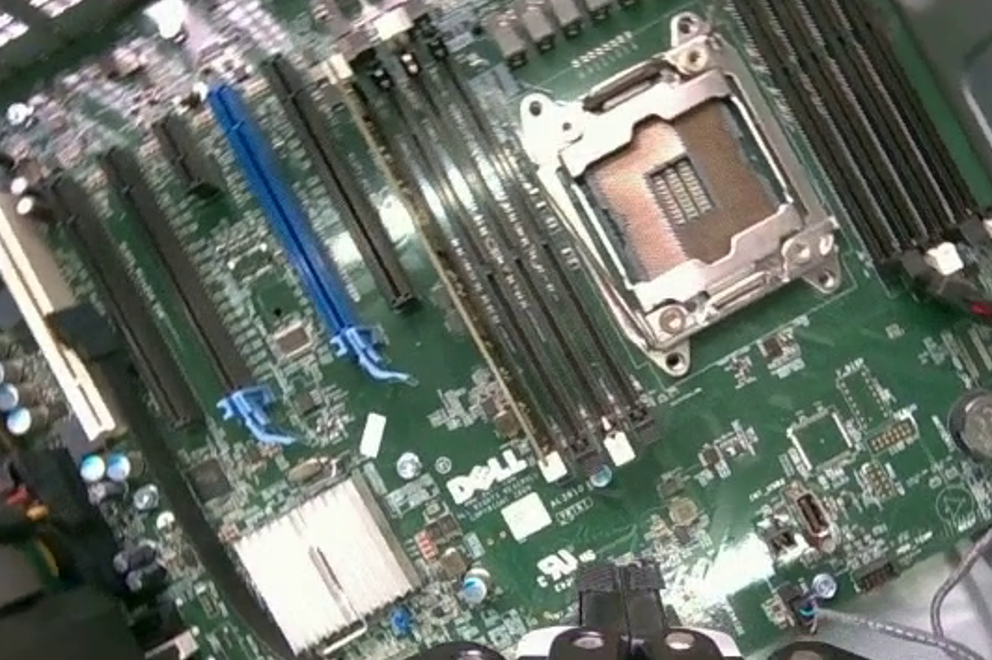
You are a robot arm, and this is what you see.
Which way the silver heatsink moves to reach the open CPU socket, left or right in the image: right.
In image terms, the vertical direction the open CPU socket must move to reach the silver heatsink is down.
